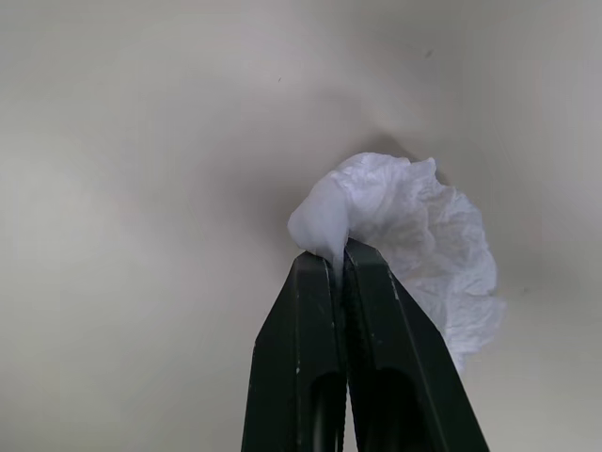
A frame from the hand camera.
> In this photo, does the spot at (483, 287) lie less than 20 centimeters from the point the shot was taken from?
yes
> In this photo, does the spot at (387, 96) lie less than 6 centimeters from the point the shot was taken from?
no
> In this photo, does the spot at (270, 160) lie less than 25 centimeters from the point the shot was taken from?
yes
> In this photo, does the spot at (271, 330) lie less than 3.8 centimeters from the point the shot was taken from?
no
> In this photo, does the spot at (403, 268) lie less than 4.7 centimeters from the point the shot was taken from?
no
